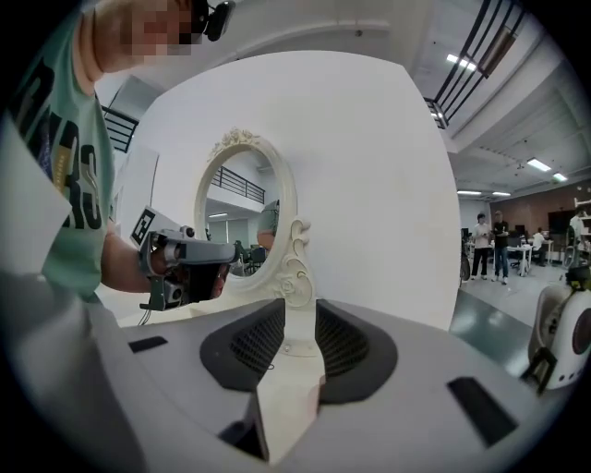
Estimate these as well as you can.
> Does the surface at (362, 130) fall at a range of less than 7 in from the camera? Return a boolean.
False
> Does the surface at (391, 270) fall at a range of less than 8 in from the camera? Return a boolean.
False
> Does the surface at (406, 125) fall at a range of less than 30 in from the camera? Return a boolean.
True
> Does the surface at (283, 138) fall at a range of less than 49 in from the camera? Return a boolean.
True
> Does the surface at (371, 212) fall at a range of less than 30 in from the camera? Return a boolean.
True
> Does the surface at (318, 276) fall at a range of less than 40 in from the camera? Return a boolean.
True
